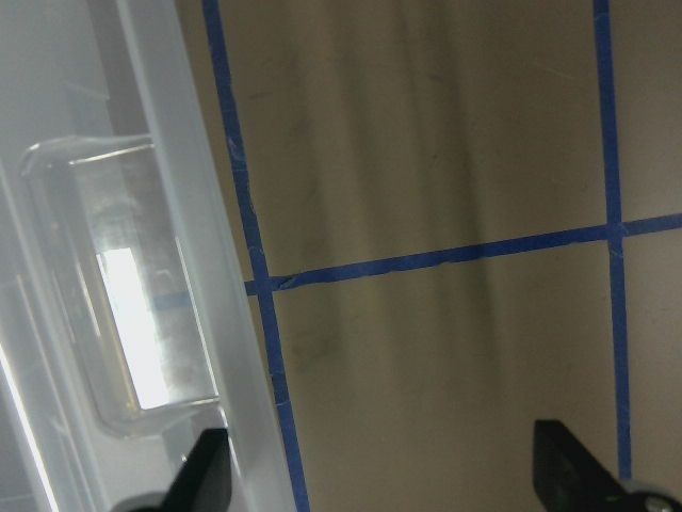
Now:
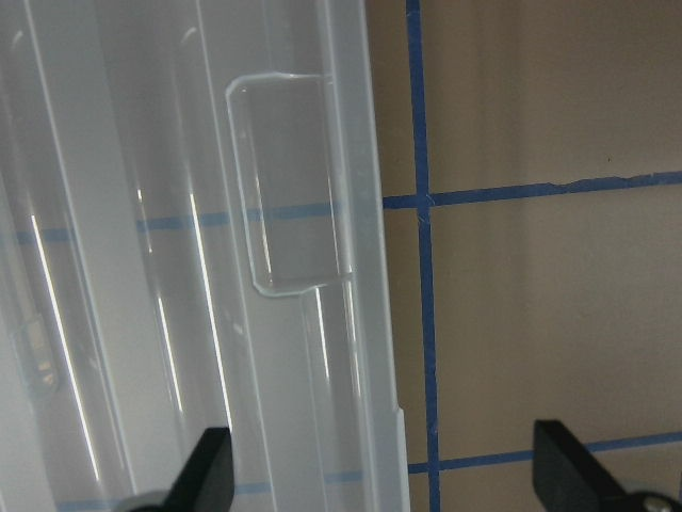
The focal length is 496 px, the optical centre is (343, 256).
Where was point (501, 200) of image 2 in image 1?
out of view
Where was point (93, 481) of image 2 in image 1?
out of view
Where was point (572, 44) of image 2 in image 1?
out of view
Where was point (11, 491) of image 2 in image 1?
out of view
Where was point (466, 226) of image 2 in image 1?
[664, 257]
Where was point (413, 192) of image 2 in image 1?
[603, 222]
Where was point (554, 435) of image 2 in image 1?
on the gripper
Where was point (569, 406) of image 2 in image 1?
out of view
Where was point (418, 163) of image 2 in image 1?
[608, 188]
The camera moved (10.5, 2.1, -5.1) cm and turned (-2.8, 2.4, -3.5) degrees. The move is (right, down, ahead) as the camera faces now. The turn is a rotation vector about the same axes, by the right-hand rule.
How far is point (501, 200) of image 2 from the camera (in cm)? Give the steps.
In image 1: out of view, so can't triangulate
Depth by eye ≈ 38.9 cm
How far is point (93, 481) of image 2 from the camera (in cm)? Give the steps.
In image 1: out of view, so can't triangulate
Depth by eye ≈ 42.4 cm
